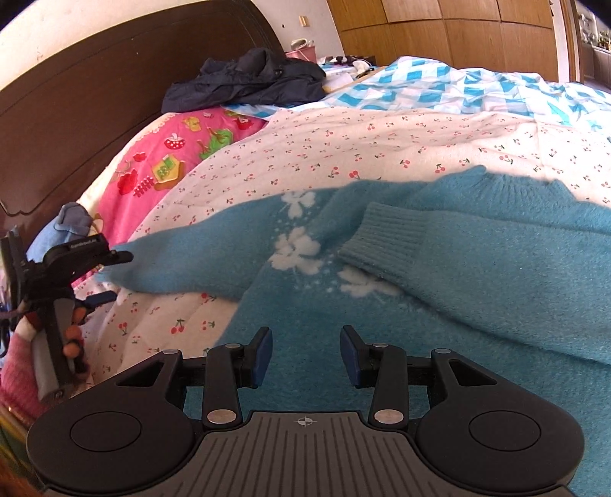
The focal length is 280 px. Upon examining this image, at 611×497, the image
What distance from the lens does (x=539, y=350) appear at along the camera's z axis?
12.9cm

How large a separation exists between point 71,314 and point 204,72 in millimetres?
814

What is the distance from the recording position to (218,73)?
0.587 meters

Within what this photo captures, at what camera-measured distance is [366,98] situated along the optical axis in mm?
618

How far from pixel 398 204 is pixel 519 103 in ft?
1.449

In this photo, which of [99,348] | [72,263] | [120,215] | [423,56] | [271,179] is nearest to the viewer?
[72,263]

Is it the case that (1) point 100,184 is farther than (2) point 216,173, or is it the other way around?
(1) point 100,184

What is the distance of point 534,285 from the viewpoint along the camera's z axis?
15.7 centimetres

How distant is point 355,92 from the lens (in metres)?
0.662

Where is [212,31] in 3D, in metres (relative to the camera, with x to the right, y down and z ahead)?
(-0.380, -0.928, 0.811)

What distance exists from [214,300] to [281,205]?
0.432ft

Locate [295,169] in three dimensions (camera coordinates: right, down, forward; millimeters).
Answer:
(-17, -131, 382)

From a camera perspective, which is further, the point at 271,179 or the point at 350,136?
the point at 350,136

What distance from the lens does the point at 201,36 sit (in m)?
0.783

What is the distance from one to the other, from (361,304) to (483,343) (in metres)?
0.091

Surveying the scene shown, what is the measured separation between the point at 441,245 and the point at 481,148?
18.5cm

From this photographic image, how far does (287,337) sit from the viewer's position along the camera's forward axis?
0.195 metres

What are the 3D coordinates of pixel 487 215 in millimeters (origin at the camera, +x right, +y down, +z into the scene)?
(167, -45, 224)

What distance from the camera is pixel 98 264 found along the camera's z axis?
268mm

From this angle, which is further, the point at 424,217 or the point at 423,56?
the point at 423,56

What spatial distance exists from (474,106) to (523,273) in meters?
0.452

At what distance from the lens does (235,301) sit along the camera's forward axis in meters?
0.249

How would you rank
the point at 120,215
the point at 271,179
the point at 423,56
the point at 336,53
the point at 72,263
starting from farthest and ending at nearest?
the point at 336,53 > the point at 423,56 > the point at 120,215 > the point at 271,179 > the point at 72,263
